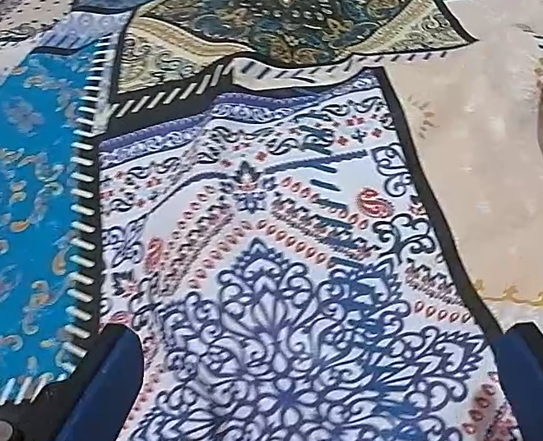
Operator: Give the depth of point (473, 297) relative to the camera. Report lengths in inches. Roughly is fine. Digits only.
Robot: 7
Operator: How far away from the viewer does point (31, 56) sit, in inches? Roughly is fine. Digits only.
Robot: 13
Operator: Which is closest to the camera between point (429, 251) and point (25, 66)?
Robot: point (429, 251)
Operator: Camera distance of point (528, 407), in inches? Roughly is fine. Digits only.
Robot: 3
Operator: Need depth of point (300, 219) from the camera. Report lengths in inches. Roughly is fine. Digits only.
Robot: 8
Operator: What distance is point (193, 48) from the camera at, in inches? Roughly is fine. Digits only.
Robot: 12
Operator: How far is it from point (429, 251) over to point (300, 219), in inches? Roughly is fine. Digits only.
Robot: 2
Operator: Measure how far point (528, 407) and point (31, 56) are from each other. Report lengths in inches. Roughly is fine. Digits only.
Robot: 15
